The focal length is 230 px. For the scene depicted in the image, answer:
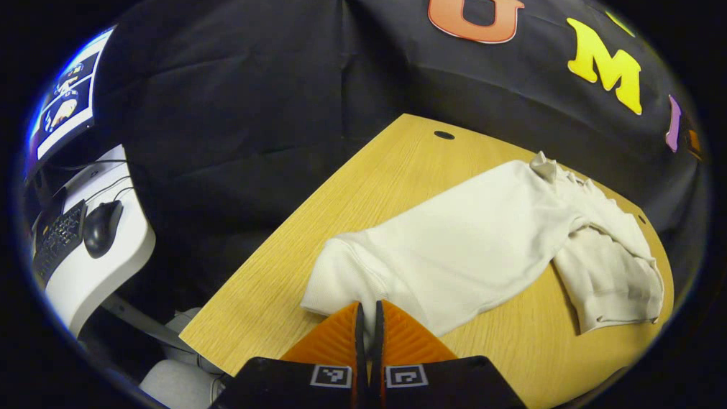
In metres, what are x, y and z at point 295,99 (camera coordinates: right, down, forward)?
(-0.202, -0.351, 0.595)

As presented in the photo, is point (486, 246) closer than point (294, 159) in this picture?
Yes

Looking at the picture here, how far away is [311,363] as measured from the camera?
2.77 inches

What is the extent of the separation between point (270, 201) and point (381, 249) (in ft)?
2.12

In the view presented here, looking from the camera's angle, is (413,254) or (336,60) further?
(336,60)

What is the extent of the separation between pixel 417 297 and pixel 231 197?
689 mm

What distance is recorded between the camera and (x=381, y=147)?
0.41 m

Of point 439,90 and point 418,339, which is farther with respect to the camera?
point 439,90

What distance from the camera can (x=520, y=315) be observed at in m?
0.15

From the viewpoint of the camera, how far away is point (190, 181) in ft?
1.79

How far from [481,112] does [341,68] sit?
17.81 inches

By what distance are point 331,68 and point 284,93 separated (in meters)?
0.17

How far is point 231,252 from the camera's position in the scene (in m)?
0.76

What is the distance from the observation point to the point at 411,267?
0.603 feet

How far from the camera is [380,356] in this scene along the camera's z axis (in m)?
0.08

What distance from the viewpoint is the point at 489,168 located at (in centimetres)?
39.4

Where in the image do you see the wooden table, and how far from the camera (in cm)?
[275, 284], 16.7 cm

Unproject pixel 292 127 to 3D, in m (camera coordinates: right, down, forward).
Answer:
(-0.219, -0.266, 0.644)
